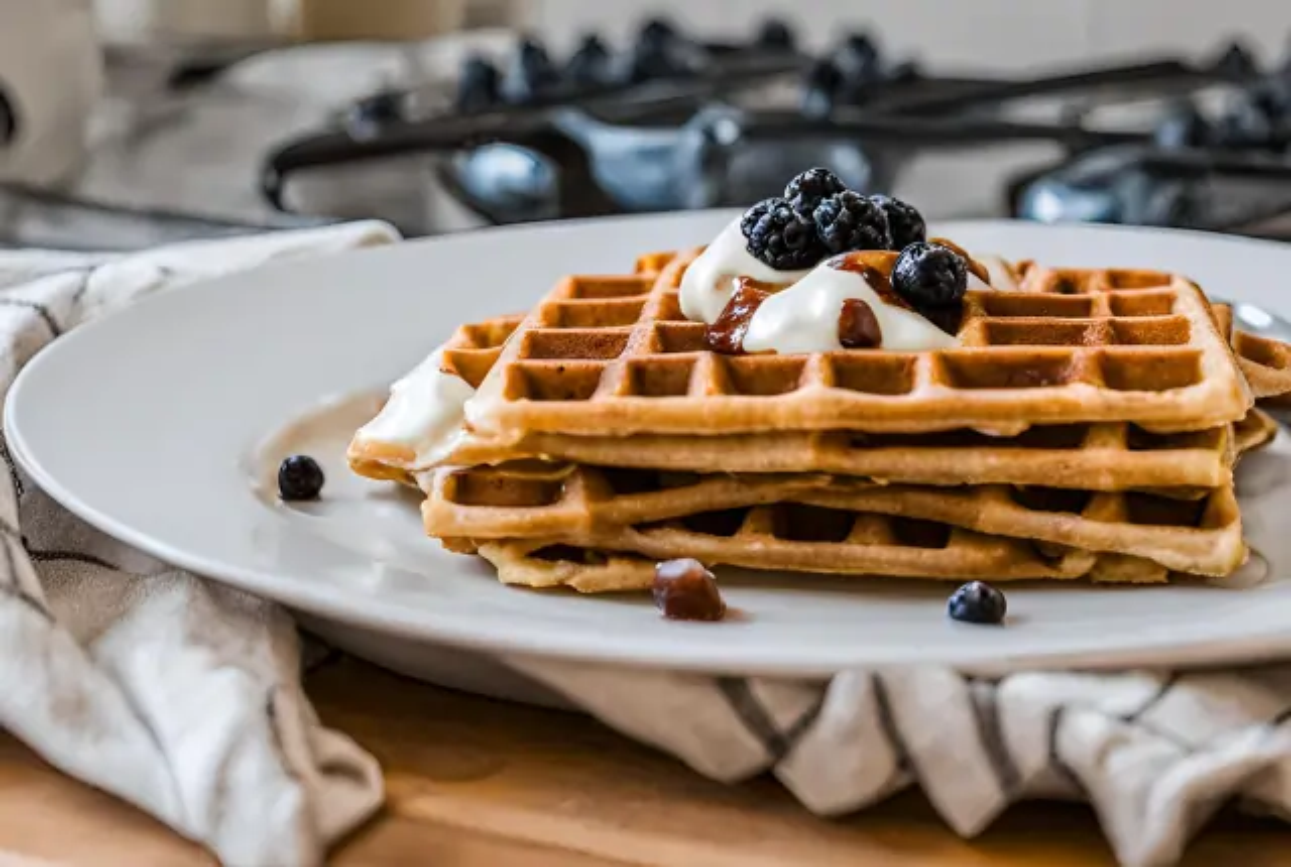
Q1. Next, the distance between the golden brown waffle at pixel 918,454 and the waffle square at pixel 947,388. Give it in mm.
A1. Somewhere around 12 mm.

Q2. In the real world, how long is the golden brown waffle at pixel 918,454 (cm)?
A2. close to 13.6 cm

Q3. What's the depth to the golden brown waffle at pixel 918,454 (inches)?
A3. Approximately 18.1 in.

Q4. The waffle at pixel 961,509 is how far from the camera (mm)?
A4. 463 mm from the camera.

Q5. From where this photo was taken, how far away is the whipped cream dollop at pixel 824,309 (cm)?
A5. Roughly 49.3 cm from the viewpoint.

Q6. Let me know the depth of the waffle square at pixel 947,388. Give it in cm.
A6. It's about 46.3 cm away.

